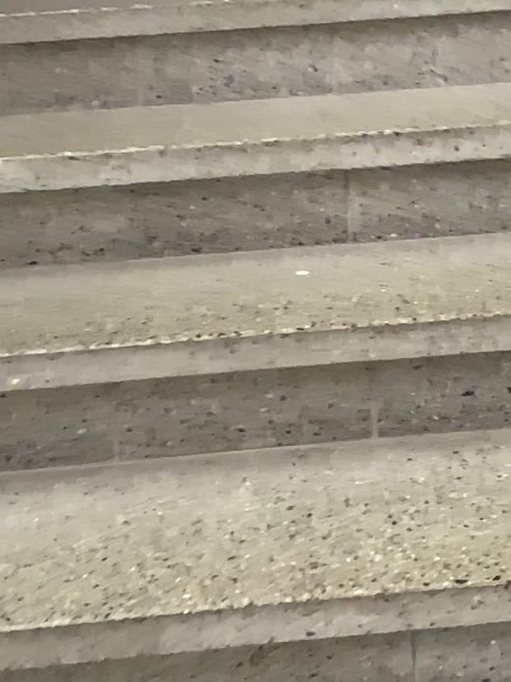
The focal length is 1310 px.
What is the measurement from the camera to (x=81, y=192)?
5.76 feet

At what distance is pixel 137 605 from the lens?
1273 millimetres

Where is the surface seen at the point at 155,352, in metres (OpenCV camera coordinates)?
(-0.11, 0.01, 1.50)

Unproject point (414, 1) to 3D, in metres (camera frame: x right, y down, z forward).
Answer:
(0.25, -0.53, 2.00)

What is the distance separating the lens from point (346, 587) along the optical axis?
128 centimetres

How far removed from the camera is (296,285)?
1.62 metres

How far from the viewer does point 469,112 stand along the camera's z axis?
1.73m

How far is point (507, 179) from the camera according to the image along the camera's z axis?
1759 millimetres

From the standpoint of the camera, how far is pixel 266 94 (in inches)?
75.5

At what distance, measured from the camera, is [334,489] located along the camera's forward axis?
1456 mm

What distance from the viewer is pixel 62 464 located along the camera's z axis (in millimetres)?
1553
